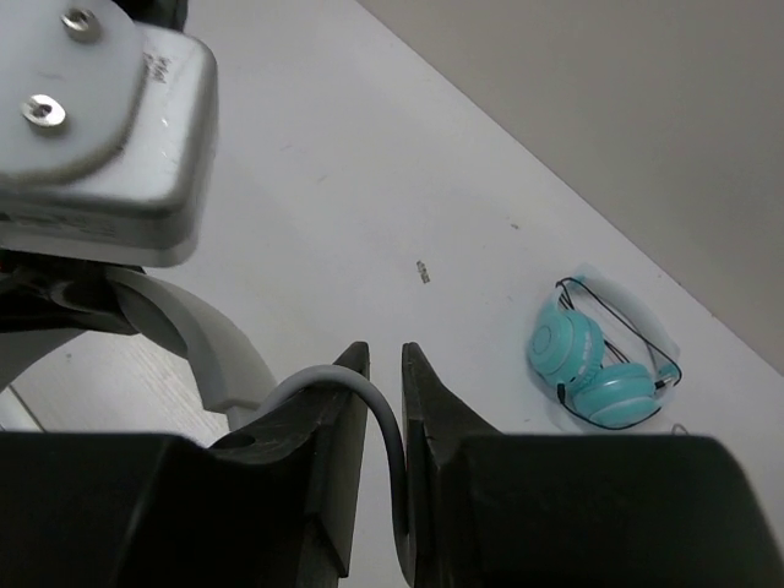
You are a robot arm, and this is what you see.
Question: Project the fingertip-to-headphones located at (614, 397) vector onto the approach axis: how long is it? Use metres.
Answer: 0.152 meters

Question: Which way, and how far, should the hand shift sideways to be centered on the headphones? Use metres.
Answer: right: 0.221 meters

